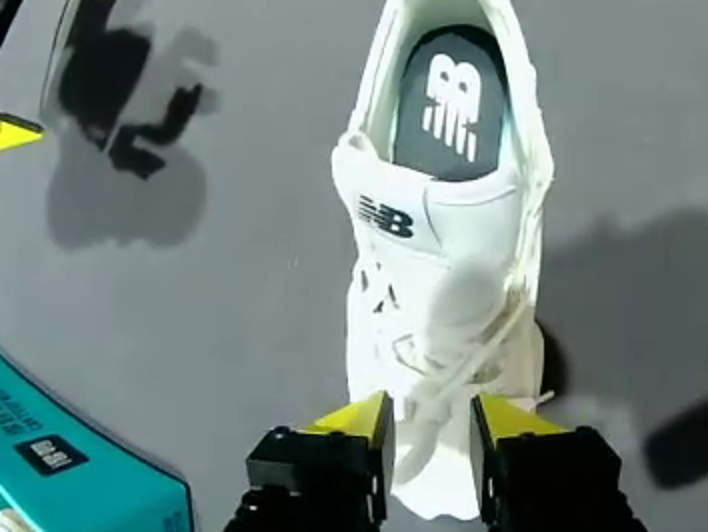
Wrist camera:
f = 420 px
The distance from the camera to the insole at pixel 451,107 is 209 millimeters.
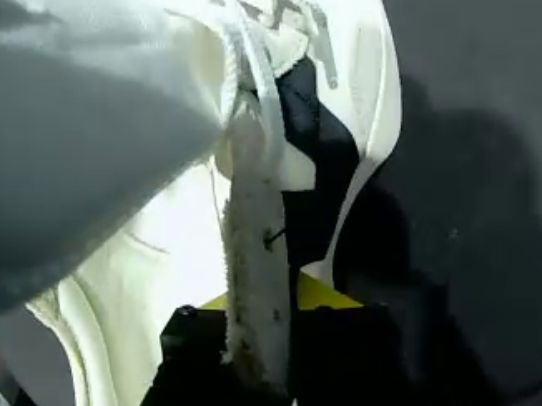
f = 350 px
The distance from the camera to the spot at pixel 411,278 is 206 millimeters.
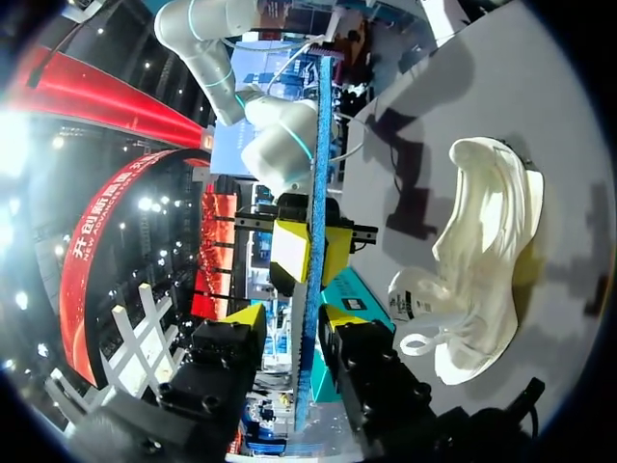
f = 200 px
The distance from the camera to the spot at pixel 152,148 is 4206 millimeters.
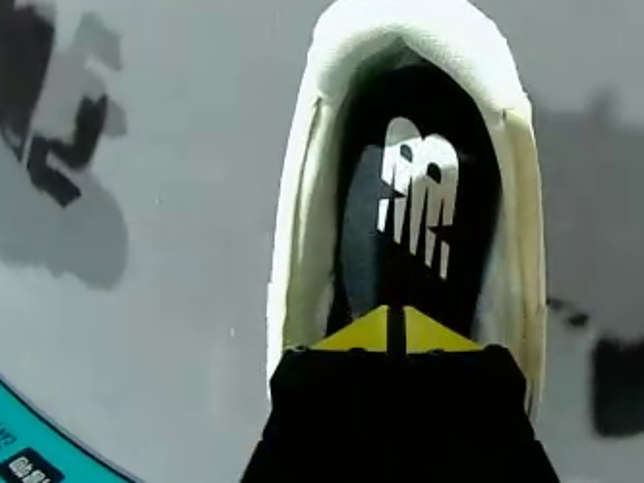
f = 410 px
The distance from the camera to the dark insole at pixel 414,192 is 142 millimeters.
